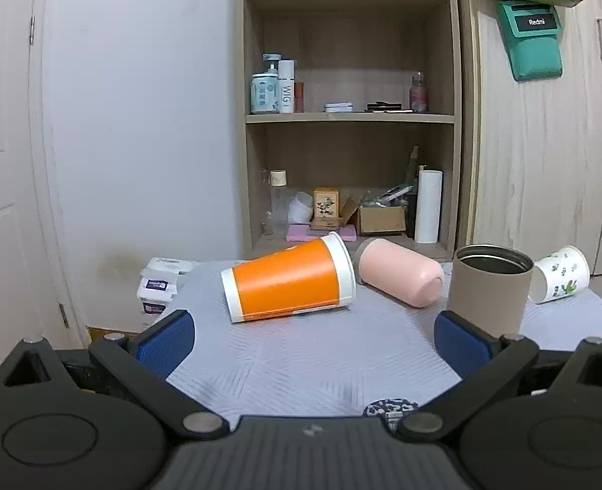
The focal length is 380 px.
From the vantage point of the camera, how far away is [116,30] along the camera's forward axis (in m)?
1.031

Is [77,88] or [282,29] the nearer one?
[282,29]

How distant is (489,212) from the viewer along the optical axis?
0.736 metres

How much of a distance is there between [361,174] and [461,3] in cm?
56.2

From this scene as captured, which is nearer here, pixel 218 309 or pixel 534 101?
pixel 218 309

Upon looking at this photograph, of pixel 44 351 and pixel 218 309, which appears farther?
pixel 218 309

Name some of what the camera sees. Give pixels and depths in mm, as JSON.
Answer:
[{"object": "orange cup", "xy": [287, 285], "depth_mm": 395}, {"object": "pink cup", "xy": [400, 278], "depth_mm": 433}, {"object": "table", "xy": [305, 362], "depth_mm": 343}]

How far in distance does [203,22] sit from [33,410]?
1245 mm

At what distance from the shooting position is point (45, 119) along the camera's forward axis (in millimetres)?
1109

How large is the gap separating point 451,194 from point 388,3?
49.3 centimetres

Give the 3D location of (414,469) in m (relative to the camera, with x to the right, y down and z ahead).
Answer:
(0.017, 0.035, 0.049)

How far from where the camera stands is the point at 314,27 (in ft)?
3.083

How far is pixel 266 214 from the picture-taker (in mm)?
979

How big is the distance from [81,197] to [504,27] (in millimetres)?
1431

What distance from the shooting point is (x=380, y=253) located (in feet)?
1.527

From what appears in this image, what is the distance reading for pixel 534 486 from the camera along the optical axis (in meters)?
0.039

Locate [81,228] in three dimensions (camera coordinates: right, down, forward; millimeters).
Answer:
(-850, -53, 1275)

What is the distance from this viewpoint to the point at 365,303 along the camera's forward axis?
0.454 m
